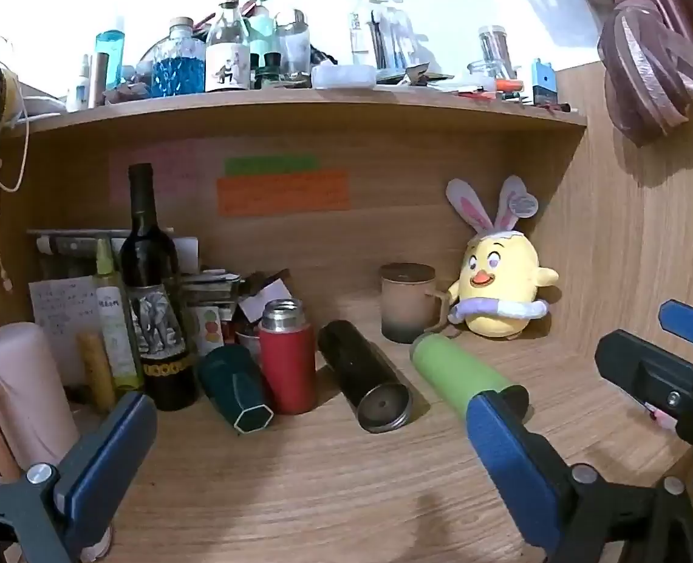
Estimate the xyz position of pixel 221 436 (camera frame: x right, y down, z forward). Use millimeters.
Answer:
(-133, 169, 364)

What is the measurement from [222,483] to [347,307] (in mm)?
392

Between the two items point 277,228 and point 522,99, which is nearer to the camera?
point 522,99

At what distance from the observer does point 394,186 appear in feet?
2.009

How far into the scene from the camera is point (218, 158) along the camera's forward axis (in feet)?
1.734

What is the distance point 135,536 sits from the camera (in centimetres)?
21.3

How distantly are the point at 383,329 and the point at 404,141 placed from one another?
1.045 feet

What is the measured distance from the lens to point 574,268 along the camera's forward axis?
517 mm

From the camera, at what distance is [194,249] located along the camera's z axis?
1.439ft

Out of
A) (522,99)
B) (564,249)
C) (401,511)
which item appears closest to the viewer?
(401,511)

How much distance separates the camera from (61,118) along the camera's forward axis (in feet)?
0.893

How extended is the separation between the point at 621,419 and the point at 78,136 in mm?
734

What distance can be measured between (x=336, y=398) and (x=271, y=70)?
0.401 meters

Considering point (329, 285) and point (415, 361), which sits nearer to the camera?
point (415, 361)

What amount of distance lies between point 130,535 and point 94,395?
239 mm

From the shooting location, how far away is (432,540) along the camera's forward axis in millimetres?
231

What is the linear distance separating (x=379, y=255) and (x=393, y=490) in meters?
0.413

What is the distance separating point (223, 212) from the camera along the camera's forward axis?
1.808 ft

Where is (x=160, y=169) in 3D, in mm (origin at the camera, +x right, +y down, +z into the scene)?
(-284, -177, 507)

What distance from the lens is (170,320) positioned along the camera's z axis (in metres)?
0.381

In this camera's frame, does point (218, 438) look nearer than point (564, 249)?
Yes

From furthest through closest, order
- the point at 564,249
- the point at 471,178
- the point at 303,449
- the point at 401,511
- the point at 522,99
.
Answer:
the point at 471,178
the point at 564,249
the point at 522,99
the point at 303,449
the point at 401,511

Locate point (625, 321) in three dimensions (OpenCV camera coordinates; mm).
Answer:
(397, 53, 417)
